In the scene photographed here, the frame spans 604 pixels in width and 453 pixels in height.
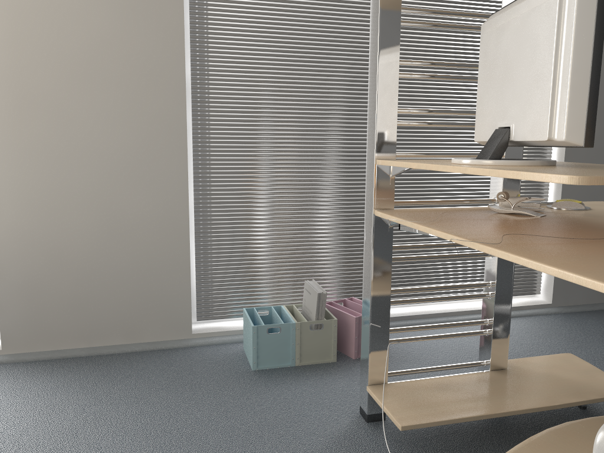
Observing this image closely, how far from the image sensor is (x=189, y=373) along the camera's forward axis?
214 centimetres

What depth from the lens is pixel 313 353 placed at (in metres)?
2.24

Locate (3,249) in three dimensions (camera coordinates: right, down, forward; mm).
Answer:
(-1246, 95, 2181)

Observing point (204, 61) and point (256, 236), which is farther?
point (256, 236)

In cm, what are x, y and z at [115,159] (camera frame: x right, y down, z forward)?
(-80, -29, 224)

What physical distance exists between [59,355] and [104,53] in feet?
4.27

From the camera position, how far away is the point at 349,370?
218 cm

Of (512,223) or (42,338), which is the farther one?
(42,338)

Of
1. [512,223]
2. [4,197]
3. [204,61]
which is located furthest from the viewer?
[204,61]

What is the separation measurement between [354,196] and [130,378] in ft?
4.37

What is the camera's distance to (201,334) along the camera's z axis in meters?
2.46

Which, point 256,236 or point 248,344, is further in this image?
point 256,236

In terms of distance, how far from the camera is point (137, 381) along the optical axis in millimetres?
2071

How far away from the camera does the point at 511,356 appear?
2.35 meters

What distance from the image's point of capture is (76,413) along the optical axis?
5.99 feet

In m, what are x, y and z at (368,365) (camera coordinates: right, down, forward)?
(0.22, 0.47, 1.74)

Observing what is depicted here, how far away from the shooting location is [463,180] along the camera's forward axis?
109 inches

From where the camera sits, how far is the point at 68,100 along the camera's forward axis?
216 cm

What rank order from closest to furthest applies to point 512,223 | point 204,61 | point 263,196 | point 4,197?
point 512,223 < point 4,197 < point 204,61 < point 263,196

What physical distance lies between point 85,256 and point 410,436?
4.98 feet

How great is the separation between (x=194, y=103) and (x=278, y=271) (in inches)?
34.8

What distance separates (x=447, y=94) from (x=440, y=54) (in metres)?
0.20

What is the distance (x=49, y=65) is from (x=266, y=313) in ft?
4.78
